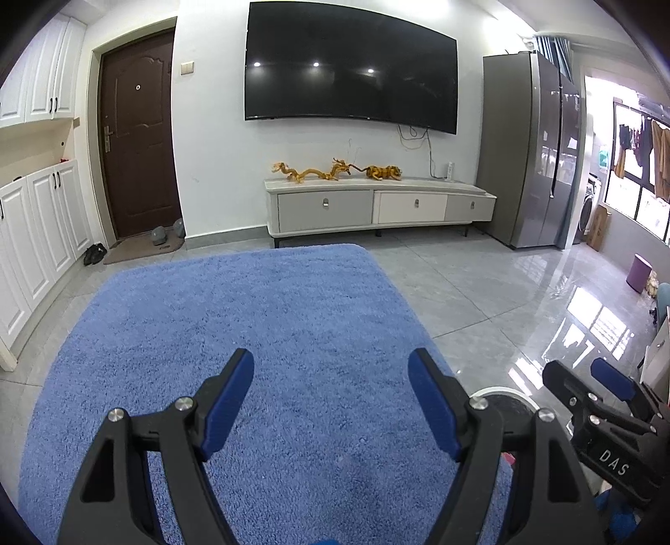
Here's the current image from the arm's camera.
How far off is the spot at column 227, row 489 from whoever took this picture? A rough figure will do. 149 mm.
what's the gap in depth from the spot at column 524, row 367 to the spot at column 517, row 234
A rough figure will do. 892 mm.
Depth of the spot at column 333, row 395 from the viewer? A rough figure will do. 241 mm.
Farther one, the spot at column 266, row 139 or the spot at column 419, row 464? The spot at column 266, row 139.
